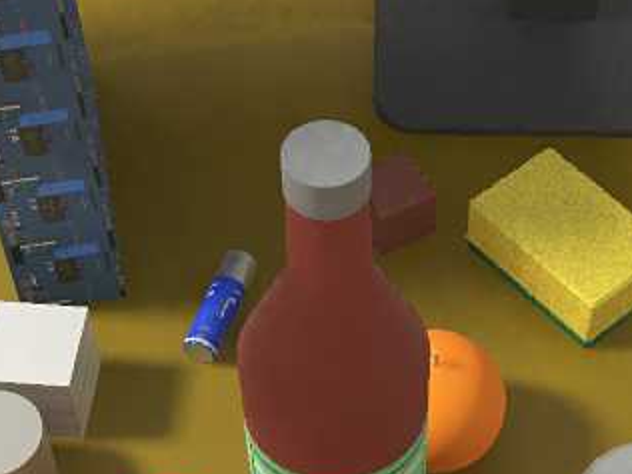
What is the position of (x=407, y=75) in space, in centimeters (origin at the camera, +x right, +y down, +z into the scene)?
(5.5, -9.8, 95.8)

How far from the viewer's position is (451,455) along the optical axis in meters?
0.76

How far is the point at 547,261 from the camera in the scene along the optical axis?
0.83 metres

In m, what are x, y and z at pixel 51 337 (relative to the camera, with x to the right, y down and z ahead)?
(-0.132, 0.050, 0.797)

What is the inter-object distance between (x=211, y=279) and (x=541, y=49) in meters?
0.26

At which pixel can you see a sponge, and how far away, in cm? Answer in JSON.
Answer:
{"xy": [569, 247], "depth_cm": 83.3}

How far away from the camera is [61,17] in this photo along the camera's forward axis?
2.331ft

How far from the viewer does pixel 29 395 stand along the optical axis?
78.8cm

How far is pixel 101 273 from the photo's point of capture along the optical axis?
0.85m

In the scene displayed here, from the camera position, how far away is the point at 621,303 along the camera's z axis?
0.83 metres

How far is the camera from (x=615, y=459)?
29.73 inches

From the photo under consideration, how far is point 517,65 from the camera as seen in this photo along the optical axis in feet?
3.15
